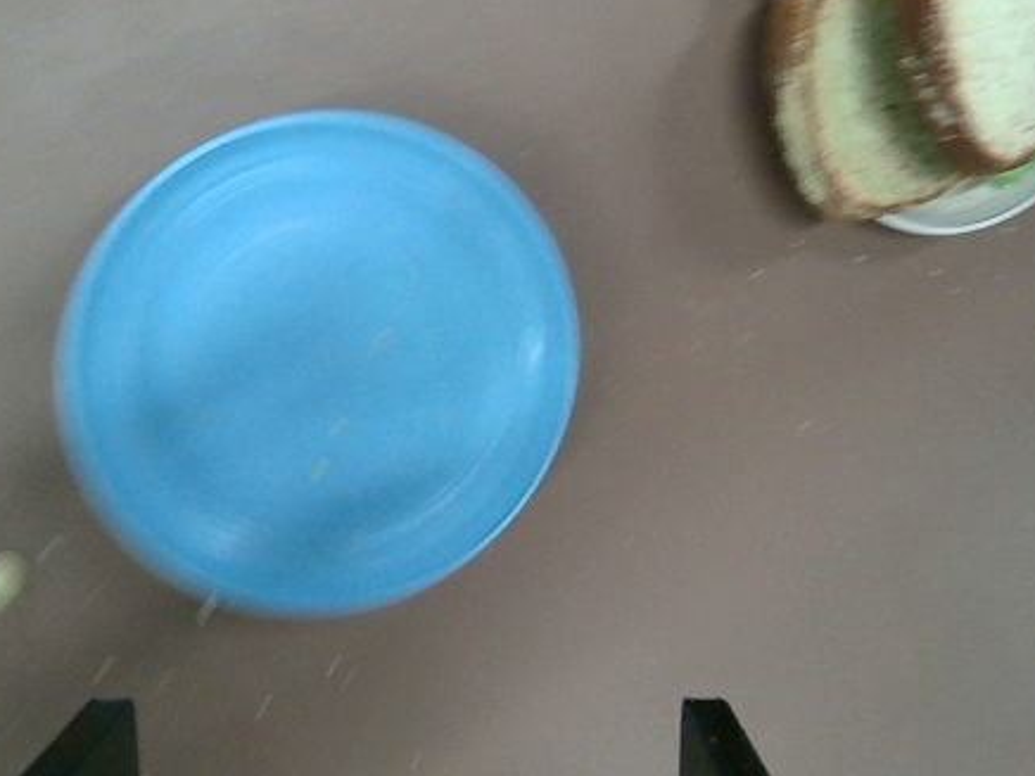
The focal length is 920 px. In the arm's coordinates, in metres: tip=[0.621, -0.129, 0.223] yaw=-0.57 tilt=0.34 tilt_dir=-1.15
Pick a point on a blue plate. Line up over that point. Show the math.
Blue plate: pixel (316, 361)
Going straight down, the gripper lands at: (286, 384)
Error right in the image ≈ 0.013 m
Error up in the image ≈ 0.008 m
Image right, in the arm's axes = (cos(yaw), sin(yaw)) = (cos(-0.57), sin(-0.57)) = (0.842, -0.540)
Image up, in the arm's axes = (-sin(yaw), cos(yaw)) = (0.540, 0.842)
Move = error right * image right + error up * image up = 0.013 * (0.842, -0.540) + 0.008 * (0.540, 0.842) = (0.015, 0.000) m
New position = tip + move = (0.621, -0.129) + (0.015, 0.000) = (0.636, -0.129) m
Distance to move = sqrt(0.015^2 + 0.000^2) = 0.015 m
Already lined up (within 0.02 m)? 0.015 < 0.02, so yes
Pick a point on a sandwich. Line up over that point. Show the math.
Sandwich: pixel (960, 17)
Going straight down, the gripper lands at: (286, 384)
Error right in the image ≈ 0.252 m
Error up in the image ≈ 0.135 m
Image right, in the arm's axes = (cos(yaw), sin(yaw)) = (cos(-0.57), sin(-0.57)) = (0.842, -0.540)
Image up, in the arm's axes = (-sin(yaw), cos(yaw)) = (0.540, 0.842)
Move = error right * image right + error up * image up = 0.252 * (0.842, -0.540) + 0.135 * (0.540, 0.842) = (0.285, -0.022) m
New position = tip + move = (0.621, -0.129) + (0.285, -0.022) = (0.906, -0.151) m
Distance to move = sqrt(0.285^2 + (-0.022)^2) = 0.286 m
Already lined up (within 0.02 m)? 0.286 >= 0.02, so no
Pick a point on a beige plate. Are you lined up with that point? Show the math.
Beige plate: pixel (995, 219)
Going straight down, the gripper lands at: (286, 384)
Error right in the image ≈ 0.337 m
Error up in the image ≈ 0.051 m
Image right, in the arm's axes = (cos(yaw), sin(yaw)) = (cos(-0.57), sin(-0.57)) = (0.842, -0.540)
Image up, in the arm's axes = (-sin(yaw), cos(yaw)) = (0.540, 0.842)
Move = error right * image right + error up * image up = 0.337 * (0.842, -0.540) + 0.051 * (0.540, 0.842) = (0.311, -0.139) m
New position = tip + move = (0.621, -0.129) + (0.311, -0.139) = (0.932, -0.268) m
Distance to move = sqrt(0.311^2 + (-0.139)^2) = 0.341 m
Lined up (within 0.02 m)? 0.341 >= 0.02, so no
